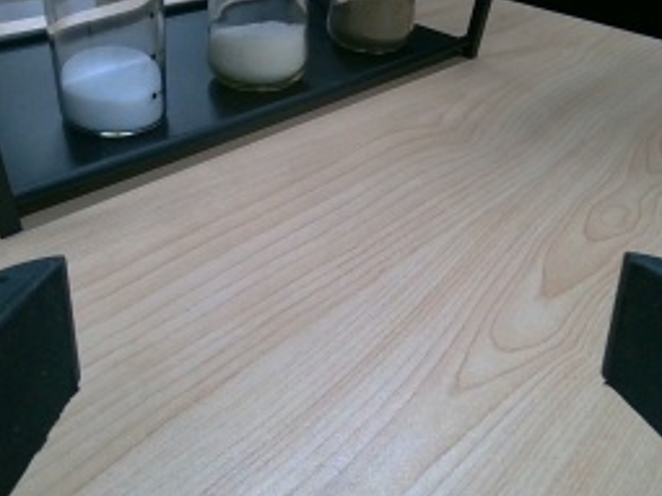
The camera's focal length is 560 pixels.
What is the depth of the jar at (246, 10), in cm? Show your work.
Actual size: about 6.1 cm
Edge pixels: (208, 10), (305, 10)
Apparent size = 305 - 208 = 97 px
Distance from the camera = focal length * actual size / apparent size = 560 * 6.1 / 97 = 35.2 cm
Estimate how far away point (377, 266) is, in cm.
25.0
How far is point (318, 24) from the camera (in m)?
0.48
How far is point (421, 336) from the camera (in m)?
0.22
